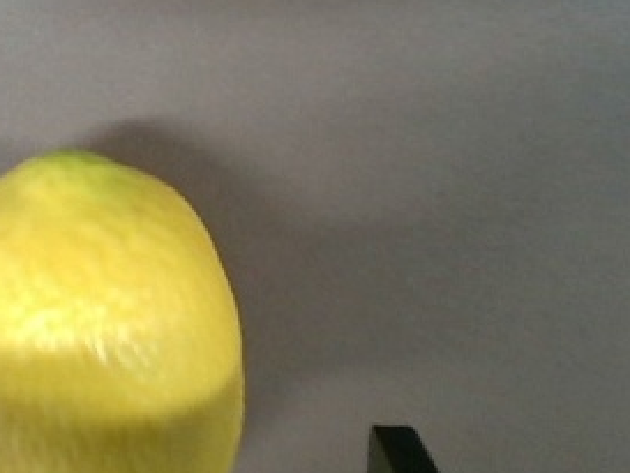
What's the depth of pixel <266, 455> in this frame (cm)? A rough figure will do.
23
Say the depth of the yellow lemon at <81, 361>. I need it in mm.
149
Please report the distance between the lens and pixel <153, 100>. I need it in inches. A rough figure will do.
8
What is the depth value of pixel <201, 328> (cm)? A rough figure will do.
16
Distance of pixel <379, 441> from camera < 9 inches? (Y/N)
Y.
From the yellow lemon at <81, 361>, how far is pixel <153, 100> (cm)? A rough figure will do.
7
